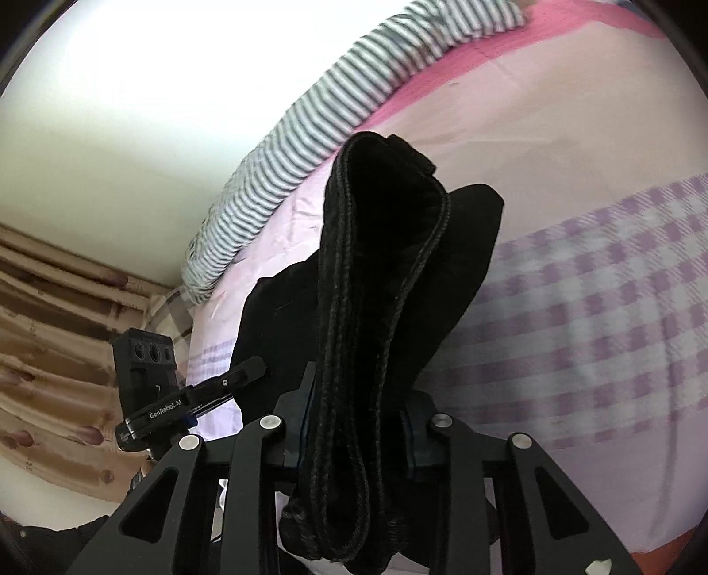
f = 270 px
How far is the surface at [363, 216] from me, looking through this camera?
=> 0.100 m, roughly.
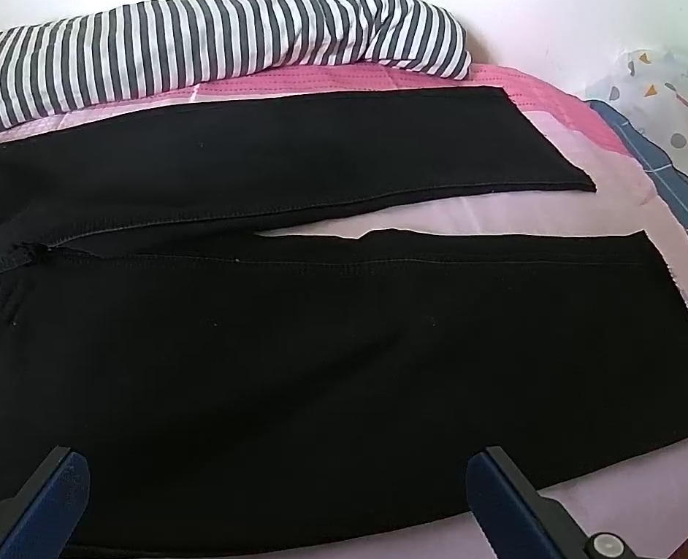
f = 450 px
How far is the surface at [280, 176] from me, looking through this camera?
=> 0.354 m, roughly.
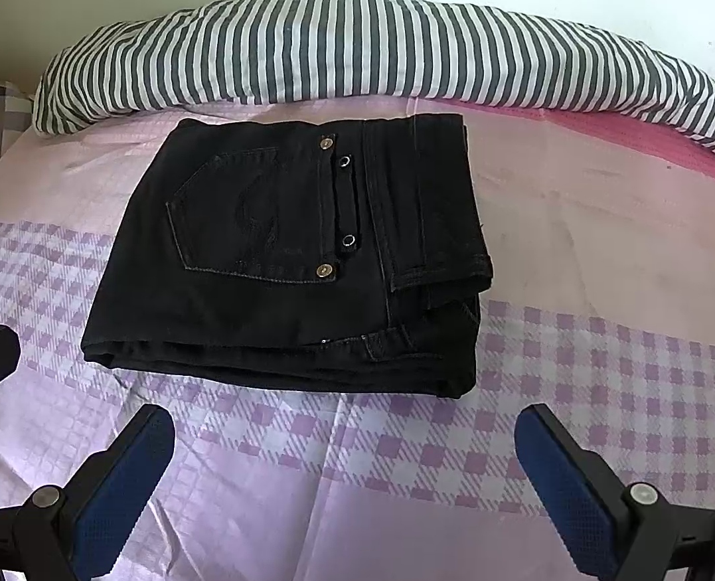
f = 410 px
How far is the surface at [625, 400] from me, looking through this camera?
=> 0.221 m, roughly.
